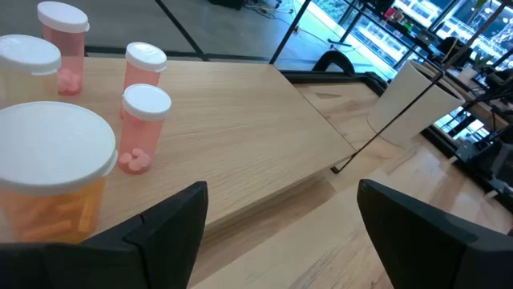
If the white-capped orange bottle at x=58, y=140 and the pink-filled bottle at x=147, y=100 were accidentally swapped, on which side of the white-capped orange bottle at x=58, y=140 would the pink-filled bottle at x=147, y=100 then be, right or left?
Left

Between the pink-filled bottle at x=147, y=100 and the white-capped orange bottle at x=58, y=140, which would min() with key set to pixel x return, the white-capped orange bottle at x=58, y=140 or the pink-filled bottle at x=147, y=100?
The white-capped orange bottle

